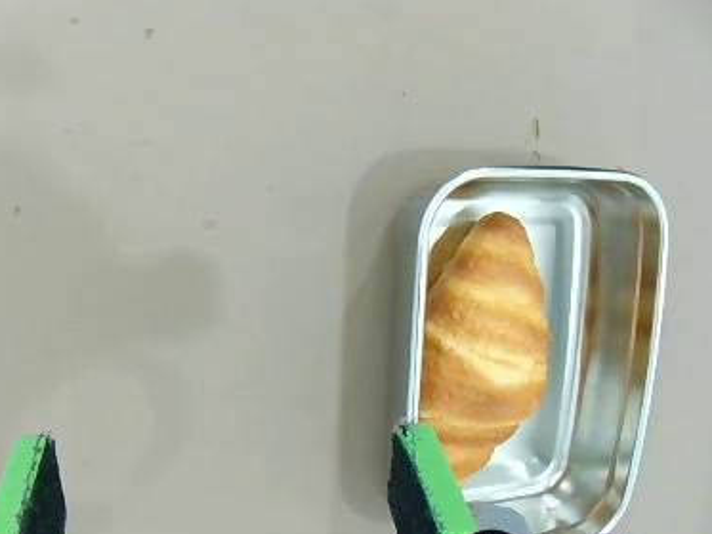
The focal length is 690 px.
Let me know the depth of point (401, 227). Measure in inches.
12.6
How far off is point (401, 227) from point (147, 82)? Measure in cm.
13.2
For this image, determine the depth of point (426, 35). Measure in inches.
12.2
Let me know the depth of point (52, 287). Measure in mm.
279
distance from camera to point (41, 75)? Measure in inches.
10.4
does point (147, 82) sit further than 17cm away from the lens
Yes.
